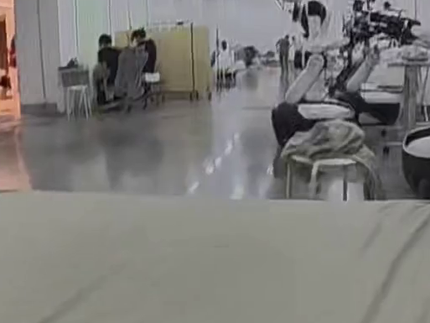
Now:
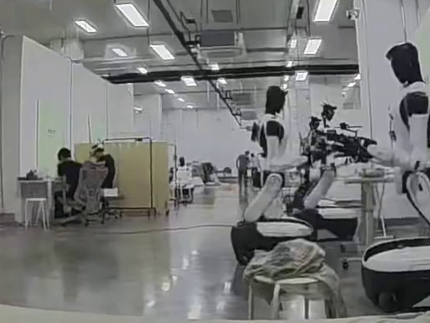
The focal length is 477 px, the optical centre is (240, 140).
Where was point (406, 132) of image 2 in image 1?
out of view
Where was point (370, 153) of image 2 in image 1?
[413, 35]
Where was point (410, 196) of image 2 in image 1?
out of view
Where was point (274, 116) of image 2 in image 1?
out of view
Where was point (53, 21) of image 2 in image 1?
out of view
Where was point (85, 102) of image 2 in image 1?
out of view
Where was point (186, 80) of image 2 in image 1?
out of view
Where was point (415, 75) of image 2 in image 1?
out of view
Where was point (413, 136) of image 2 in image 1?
out of view
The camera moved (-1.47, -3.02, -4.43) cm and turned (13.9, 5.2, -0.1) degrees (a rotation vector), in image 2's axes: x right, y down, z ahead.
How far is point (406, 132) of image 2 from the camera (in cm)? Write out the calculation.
Match in image 1: out of view, so can't triangulate
Estimated depth ~ 262.3 cm
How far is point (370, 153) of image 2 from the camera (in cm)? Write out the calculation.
Match in image 1: (413, 35)
Lens distortion: too large to triangulate
Estimated depth ~ 254.7 cm
